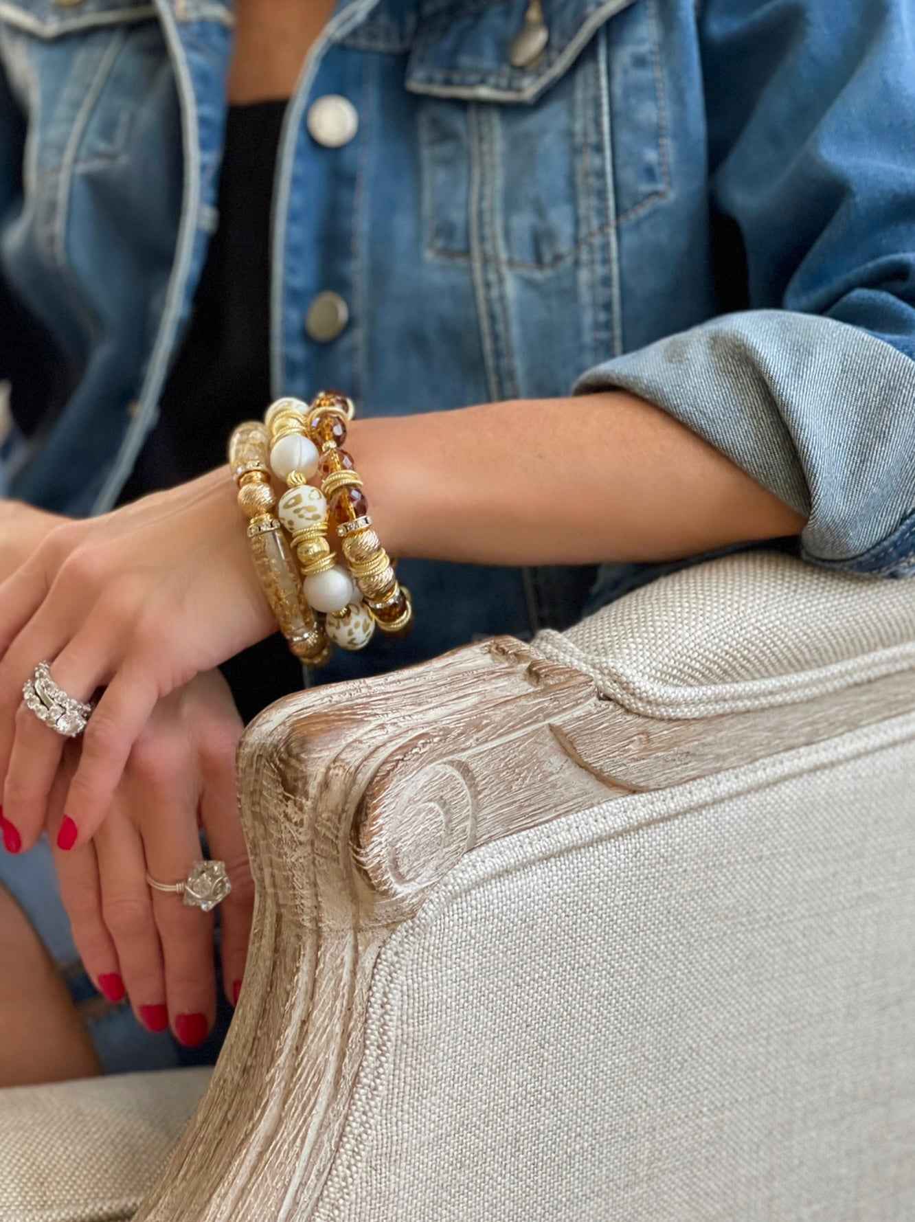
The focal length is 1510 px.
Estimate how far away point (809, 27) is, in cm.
48.8
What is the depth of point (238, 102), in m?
0.626
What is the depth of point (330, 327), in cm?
58.7
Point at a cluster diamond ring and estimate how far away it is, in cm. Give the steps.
Position in the image: (199, 885)
Opposite edges: (150, 886), (231, 884)
Apparent size = √((231 - 150)² + (886 - 884)²) = 81 px
True size ≈ 2.3 cm
Depth = focal length · true size / apparent size = 1510 · 2.3 / 81 = 42.9 cm
